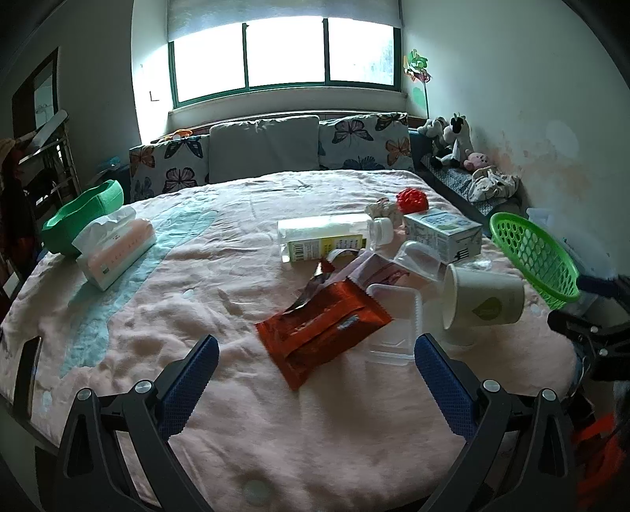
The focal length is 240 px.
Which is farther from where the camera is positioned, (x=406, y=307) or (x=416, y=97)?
(x=416, y=97)

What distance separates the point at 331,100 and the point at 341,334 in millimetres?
2032

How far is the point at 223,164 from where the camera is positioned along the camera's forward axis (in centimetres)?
111.8

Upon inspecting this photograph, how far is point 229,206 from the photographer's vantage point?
0.48m

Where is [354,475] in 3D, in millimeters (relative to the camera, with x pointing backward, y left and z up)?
(-131, -30, -155)

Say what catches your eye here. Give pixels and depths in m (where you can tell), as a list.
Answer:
- clear plastic tray [395,318]
- plastic bottle [326,238]: 0.309 m
- tipped white paper cup [482,301]: 0.183 m
- pink blanket [165,314]: 0.257 m
- small carton [442,234]: 0.256 m
- green mesh basket [535,255]

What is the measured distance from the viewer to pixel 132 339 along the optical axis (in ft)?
0.74

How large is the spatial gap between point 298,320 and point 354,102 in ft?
6.77

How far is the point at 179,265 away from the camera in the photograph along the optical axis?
341mm

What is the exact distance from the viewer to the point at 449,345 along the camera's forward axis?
21.5cm

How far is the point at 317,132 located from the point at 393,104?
1.15m

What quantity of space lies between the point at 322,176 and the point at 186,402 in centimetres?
60.8

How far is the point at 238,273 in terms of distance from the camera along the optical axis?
316 mm

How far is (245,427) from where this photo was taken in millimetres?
163

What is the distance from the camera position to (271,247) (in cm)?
35.7

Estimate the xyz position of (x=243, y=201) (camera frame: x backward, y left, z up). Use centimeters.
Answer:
(-49.7, 15.2, 14.4)

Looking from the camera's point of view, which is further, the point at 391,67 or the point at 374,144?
the point at 391,67

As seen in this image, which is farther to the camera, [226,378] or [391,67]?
[391,67]
